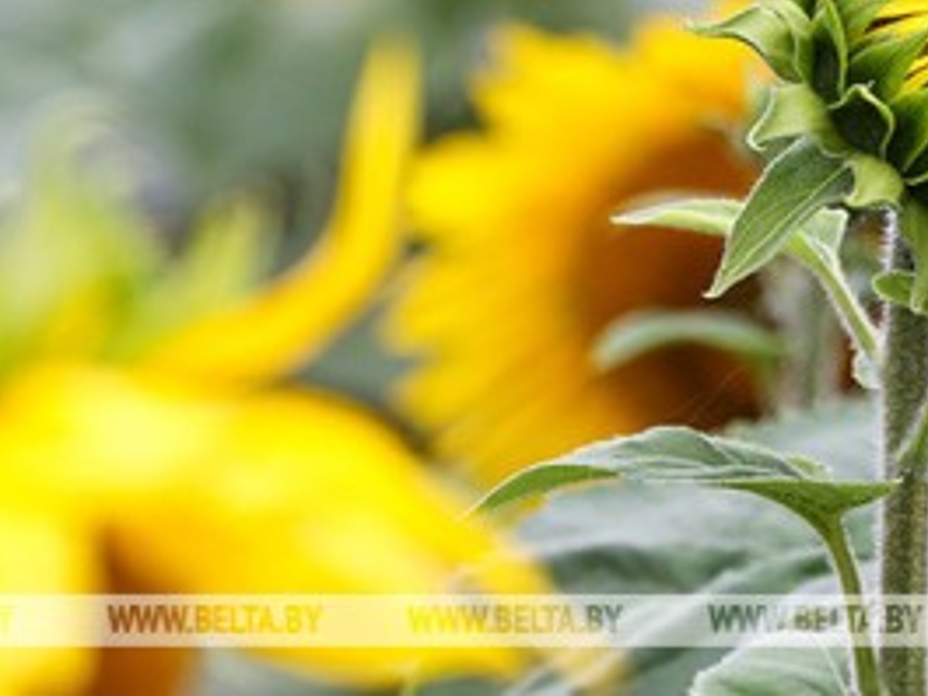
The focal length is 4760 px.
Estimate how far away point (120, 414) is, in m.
0.75
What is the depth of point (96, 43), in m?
1.70
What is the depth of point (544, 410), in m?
1.28
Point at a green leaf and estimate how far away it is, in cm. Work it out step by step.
Pixel: (698, 470)
Edge pixels: (495, 487), (891, 484)
Size in the image = √((891 − 495)² + (487 − 484)²) = 396 px
Actual size ≈ 6.8 cm
Distance from the camera = focal length × actual size ÷ size in the image = 4760 × 6.8 ÷ 396 = 81.7 cm
